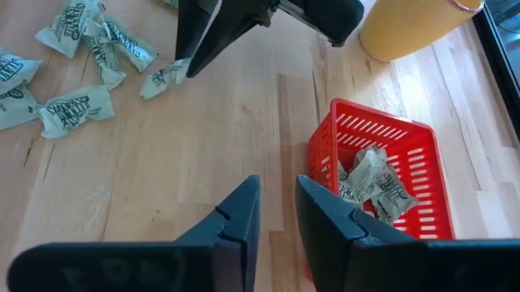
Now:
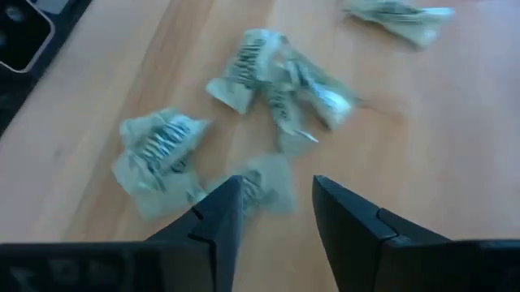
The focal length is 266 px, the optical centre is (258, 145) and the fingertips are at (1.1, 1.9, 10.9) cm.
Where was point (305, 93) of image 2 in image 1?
[118, 46]
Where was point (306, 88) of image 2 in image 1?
[119, 42]
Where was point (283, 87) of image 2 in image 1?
[102, 40]
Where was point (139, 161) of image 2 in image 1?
out of view
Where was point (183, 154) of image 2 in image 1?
[19, 83]
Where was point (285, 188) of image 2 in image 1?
[107, 104]
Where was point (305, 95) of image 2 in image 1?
[118, 47]
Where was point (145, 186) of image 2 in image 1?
out of view
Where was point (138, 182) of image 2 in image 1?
out of view
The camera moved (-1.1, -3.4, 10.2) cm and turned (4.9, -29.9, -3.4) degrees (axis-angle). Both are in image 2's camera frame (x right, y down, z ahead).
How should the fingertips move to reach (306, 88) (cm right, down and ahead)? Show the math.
In image 1: (119, 42)
Lens distortion: small, but the point shifts too little to triangulate reliably
Depth by eye ~ 12.9 cm
Right of the camera = (x - centre x) * depth / focal length = (306 - 258) * 12.9 / 266 = 2.3 cm
Down from the camera = (y - centre y) * depth / focal length = (88 - 145) * 12.9 / 266 = -2.8 cm
From the fingertips = (right, down, depth) - fingertips = (2.3, -2.8, 12.9) - (1.1, 1.9, 10.9) = (1.2, -4.7, 2.0) cm
Between the fingers? no
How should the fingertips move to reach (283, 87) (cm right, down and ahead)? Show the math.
In image 1: (102, 40)
Lens distortion: small, but the point shifts too little to triangulate reliably
Depth by eye ~ 13.1 cm
Right of the camera = (x - centre x) * depth / focal length = (283 - 258) * 13.1 / 266 = 1.2 cm
Down from the camera = (y - centre y) * depth / focal length = (87 - 145) * 13.1 / 266 = -2.9 cm
From the fingertips = (right, down, depth) - fingertips = (1.2, -2.9, 13.1) - (1.1, 1.9, 10.9) = (0.1, -4.8, 2.2) cm
Between the fingers? no
